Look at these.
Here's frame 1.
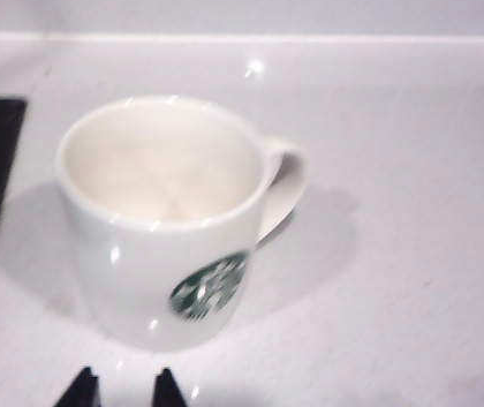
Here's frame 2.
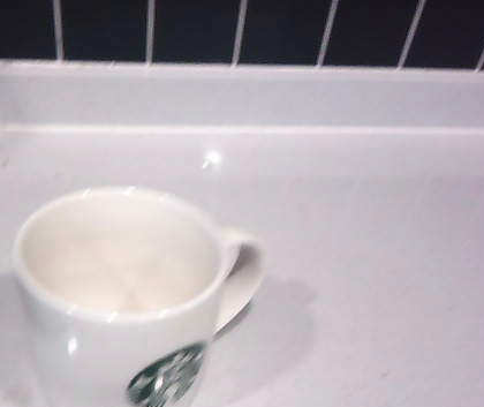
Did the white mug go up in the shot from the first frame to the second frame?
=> no
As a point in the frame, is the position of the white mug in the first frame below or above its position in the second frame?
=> above
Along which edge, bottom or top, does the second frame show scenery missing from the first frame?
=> top
